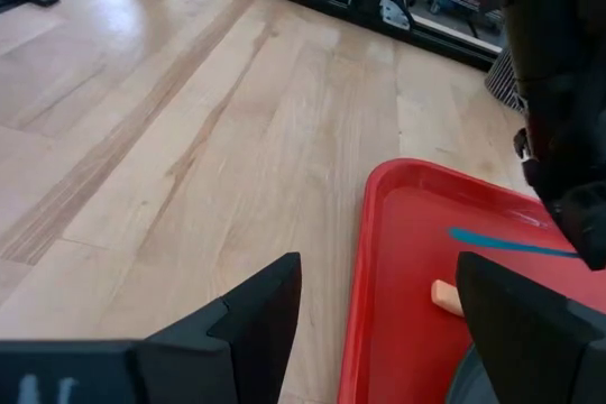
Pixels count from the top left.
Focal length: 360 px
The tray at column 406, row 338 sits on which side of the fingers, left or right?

Right

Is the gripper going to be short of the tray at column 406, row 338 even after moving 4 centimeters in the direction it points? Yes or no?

Yes

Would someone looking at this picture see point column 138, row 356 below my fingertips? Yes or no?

Yes

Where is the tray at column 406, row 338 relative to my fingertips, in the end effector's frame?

Right: 3.2 centimeters; down: 11.1 centimeters; forward: 9.5 centimeters

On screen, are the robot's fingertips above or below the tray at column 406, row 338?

Above

